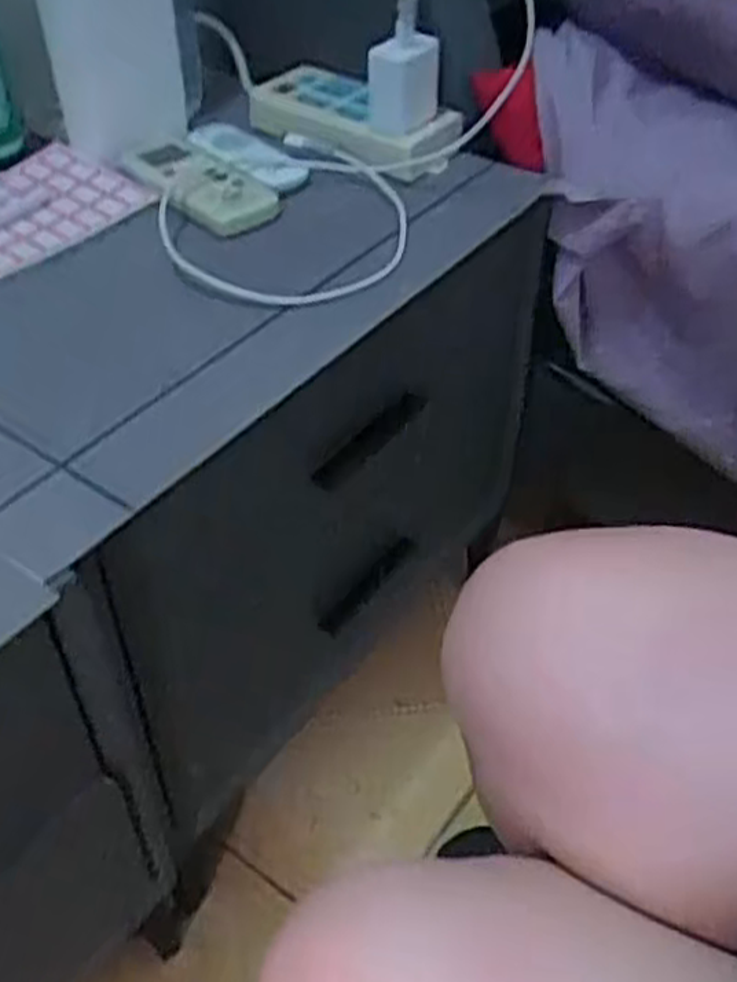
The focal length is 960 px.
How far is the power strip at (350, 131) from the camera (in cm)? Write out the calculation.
Edge pixels: (252, 86), (441, 150)
Actual size ≈ 15.9 cm
Apparent size = √((441 - 252)² + (150 - 86)²) = 200 px
Distance from the camera = focal length × actual size / apparent size = 960 × 15.9 / 200 = 76.3 cm
